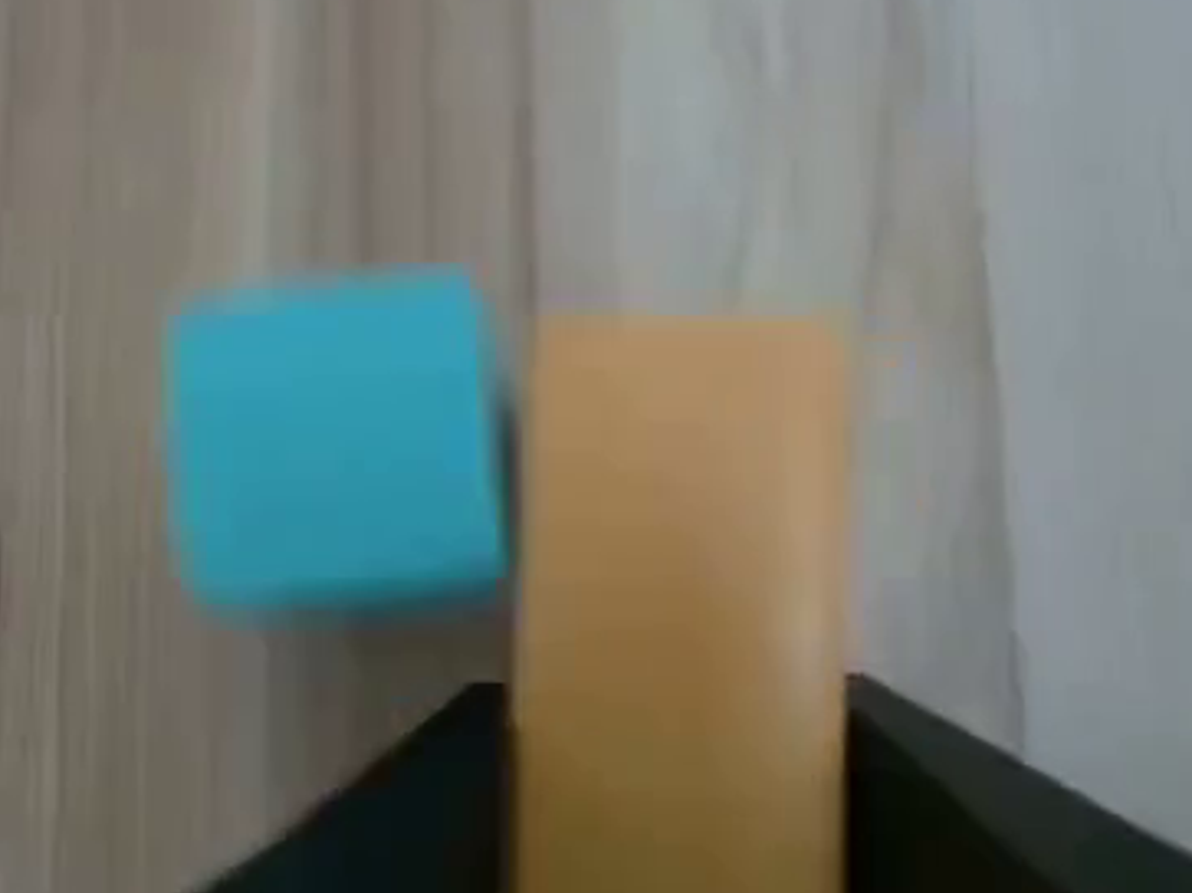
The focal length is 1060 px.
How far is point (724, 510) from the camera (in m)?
0.094
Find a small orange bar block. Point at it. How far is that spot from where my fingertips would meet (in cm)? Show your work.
Where the fingertips would meet: pixel (667, 730), depth ≈ 10.9 cm
Small orange bar block: pixel (684, 635), depth ≈ 9.2 cm
Ahead = object depth - fingertip depth = 9.2 - 10.9 = -1.7 cm
Right of the fingertips ≈ 0.0 cm
Down from the fingertips ≈ -1.1 cm
Distance = √(ahead² + right² + down²) = √((-1.7)² + 0.0² + (-1.1)²) = 2.0 cm
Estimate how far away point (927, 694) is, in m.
0.121
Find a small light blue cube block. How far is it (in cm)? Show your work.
Pixel: (339, 441)
Edges: (168, 450), (506, 433)
Size in pixels = √((506 - 168)² + (450 - 433)²) = 338 px
Actual size ≈ 3.1 cm
Depth = focal length × actual size / size in pixels = 1060 × 3.1 / 338 = 9.7 cm
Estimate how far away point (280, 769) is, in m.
0.123
